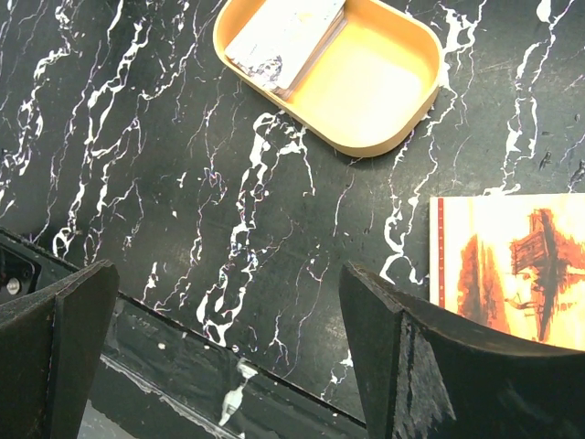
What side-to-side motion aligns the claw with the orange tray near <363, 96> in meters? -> right 0.107 m
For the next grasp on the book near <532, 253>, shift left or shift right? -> right
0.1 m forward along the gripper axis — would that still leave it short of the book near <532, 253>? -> no
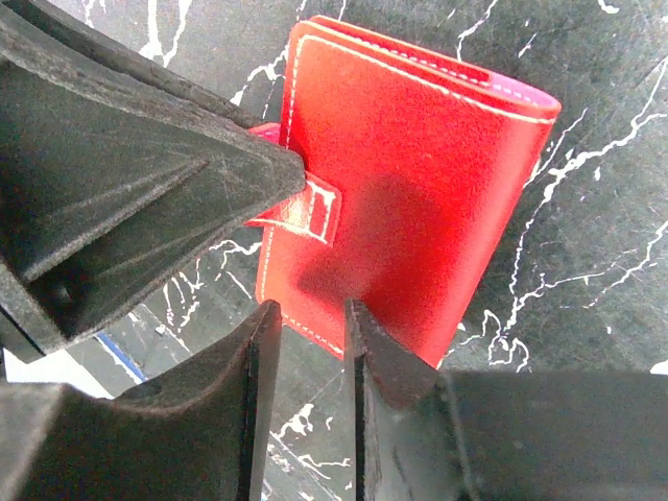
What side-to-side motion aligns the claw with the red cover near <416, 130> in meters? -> right 0.029 m
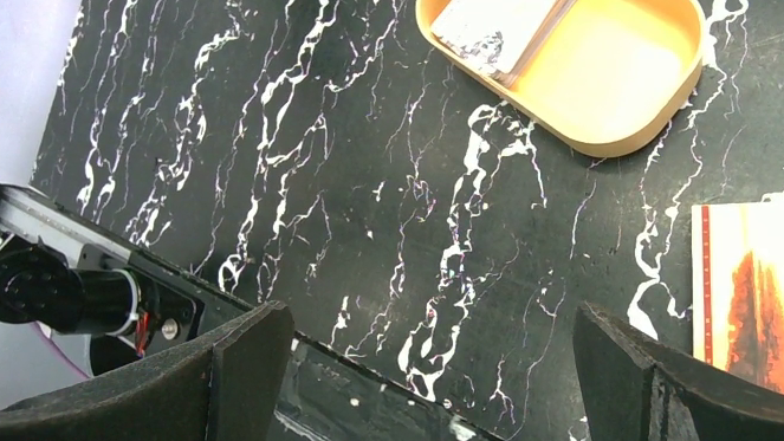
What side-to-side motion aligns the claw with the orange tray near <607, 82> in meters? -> right 0.108 m
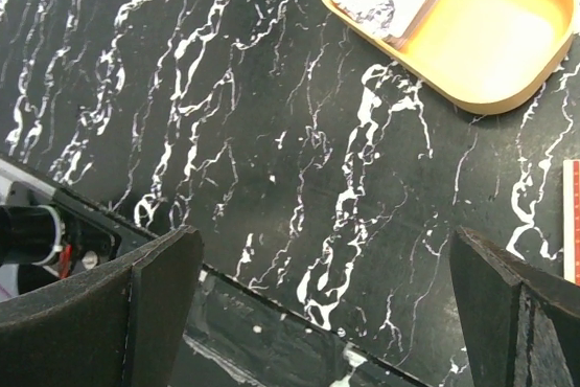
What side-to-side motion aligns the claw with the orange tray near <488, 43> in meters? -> right 0.113 m
